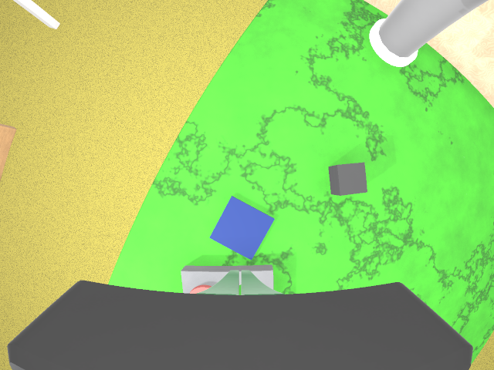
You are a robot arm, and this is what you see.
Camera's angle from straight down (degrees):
1
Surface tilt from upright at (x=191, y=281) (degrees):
90
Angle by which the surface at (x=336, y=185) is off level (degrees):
89
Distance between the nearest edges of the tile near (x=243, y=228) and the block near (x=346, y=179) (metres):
0.087
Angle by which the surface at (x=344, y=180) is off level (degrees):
0
